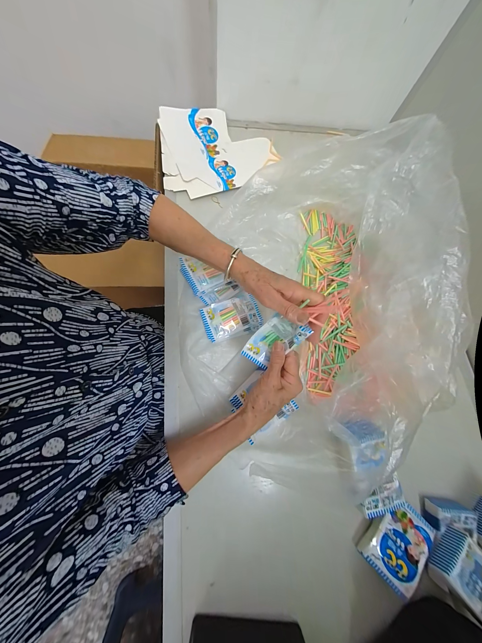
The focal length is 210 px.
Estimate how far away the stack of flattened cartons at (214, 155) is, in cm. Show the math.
Edge pixels: (161, 156), (278, 156)
Physical size ≈ 28.9 cm
Size in pixels = 278 - 161 = 117 px
Distance from the camera = focal length × physical size / size in pixels = 210 × 28.9 / 117 = 51.9 cm
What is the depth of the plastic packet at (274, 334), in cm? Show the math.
Edge pixels: (257, 365), (307, 324)
Physical size ≈ 9.7 cm
Size in pixels = √((307 - 257)² + (365 - 324)²) = 65 px
Distance from the camera = focal length × physical size / size in pixels = 210 × 9.7 / 65 = 31.3 cm
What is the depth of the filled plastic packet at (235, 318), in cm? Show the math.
Edge pixels: (204, 328), (259, 309)
Physical size ≈ 11.1 cm
Size in pixels = √((259 - 204)² + (328 - 309)²) = 58 px
Distance from the camera = focal length × physical size / size in pixels = 210 × 11.1 / 58 = 40.2 cm
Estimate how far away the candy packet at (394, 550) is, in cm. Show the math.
Edge pixels: (359, 527), (417, 586)
Physical size ≈ 12.6 cm
Size in pixels = √((417 - 359)² + (586 - 527)²) = 83 px
Distance from the camera = focal length × physical size / size in pixels = 210 × 12.6 / 83 = 31.9 cm
